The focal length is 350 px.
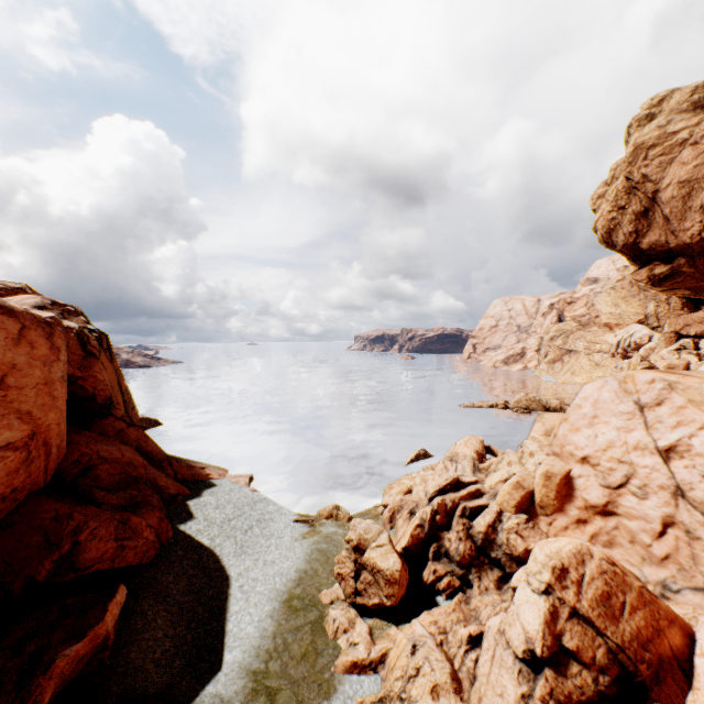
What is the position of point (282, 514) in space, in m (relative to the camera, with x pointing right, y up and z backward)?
(-4.77, -11.07, -24.02)

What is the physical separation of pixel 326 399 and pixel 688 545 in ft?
189

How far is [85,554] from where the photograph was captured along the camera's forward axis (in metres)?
14.3

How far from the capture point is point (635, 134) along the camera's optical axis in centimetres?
4472

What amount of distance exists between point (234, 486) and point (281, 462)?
22.2 feet

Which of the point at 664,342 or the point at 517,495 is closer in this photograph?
the point at 517,495

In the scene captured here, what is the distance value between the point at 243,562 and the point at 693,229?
4407cm

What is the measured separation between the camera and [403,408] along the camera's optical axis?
2302 inches

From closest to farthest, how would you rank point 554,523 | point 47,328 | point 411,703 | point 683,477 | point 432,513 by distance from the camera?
1. point 411,703
2. point 683,477
3. point 554,523
4. point 432,513
5. point 47,328

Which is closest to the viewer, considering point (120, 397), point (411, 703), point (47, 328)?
point (411, 703)

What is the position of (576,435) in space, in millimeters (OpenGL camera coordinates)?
(9506, -3510, -14875)

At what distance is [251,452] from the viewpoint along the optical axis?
3756cm

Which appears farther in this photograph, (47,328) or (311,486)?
(311,486)

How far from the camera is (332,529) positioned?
21.8 m

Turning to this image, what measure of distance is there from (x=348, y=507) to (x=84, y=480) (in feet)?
52.9

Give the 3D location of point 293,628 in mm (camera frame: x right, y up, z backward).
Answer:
(-2296, -10794, -13734)

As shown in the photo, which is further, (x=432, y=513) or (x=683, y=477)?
(x=432, y=513)

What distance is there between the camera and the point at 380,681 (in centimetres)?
1205

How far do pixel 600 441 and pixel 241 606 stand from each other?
1612 centimetres

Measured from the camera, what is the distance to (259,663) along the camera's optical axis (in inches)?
479

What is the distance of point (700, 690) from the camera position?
848 cm

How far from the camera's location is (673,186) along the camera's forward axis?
32.5 meters

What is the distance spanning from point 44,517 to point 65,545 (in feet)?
7.30
